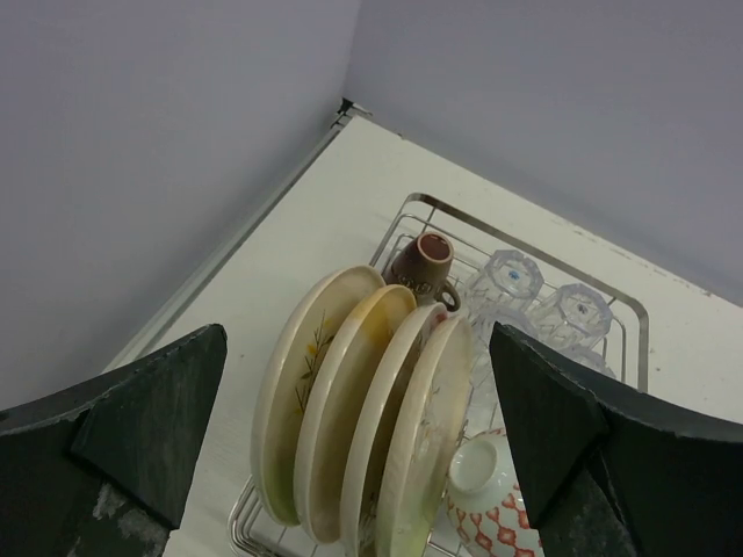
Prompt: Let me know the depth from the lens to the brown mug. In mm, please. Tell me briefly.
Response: Roughly 473 mm.

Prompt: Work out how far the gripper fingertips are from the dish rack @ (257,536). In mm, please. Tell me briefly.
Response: 315 mm.

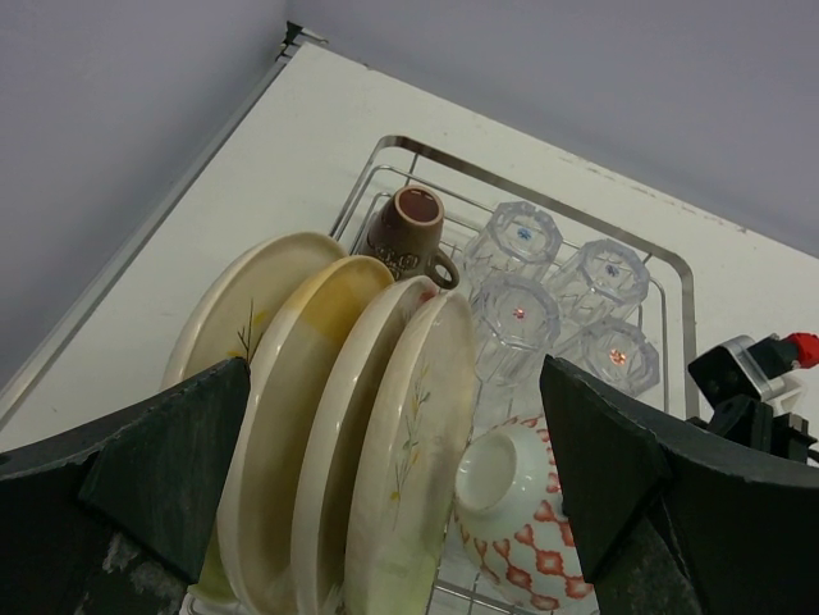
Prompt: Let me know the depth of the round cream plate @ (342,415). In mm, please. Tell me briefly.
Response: Roughly 200 mm.

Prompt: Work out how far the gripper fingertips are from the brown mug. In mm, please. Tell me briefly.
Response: 259 mm.

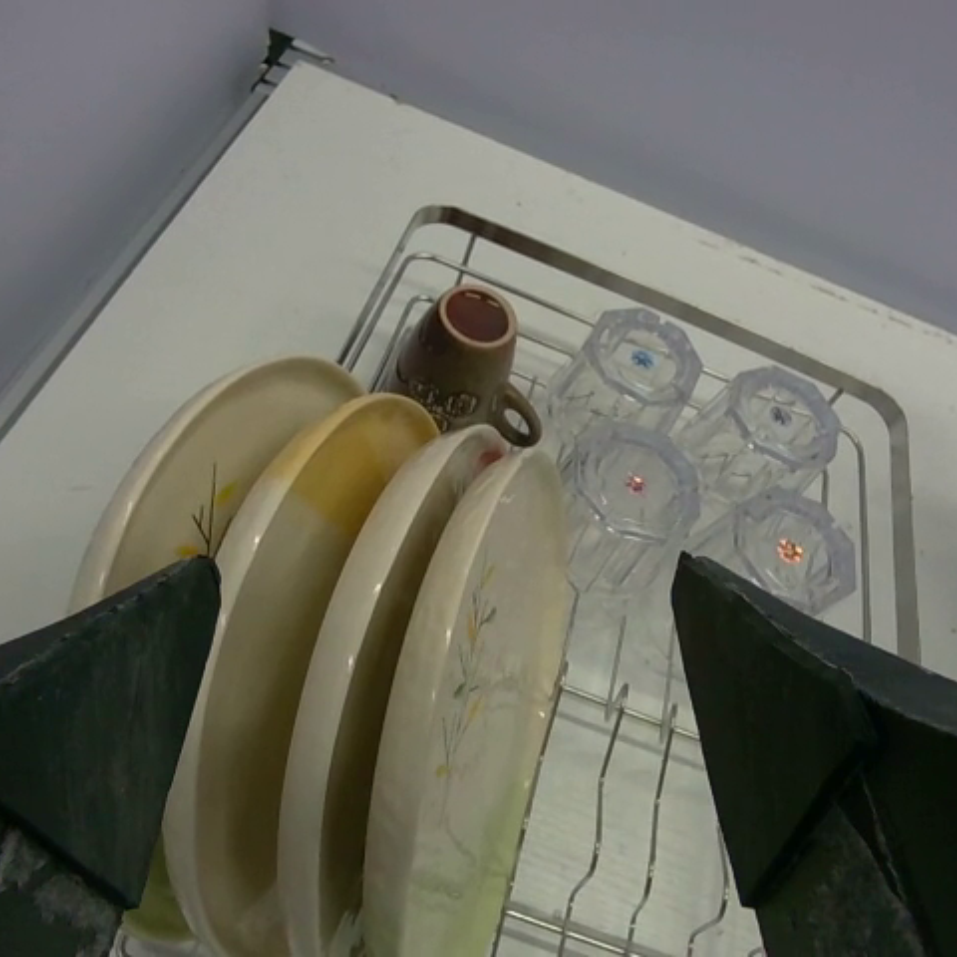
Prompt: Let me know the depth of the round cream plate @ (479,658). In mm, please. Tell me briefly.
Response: Roughly 269 mm.

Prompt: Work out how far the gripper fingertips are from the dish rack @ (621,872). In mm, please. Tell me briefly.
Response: 303 mm.

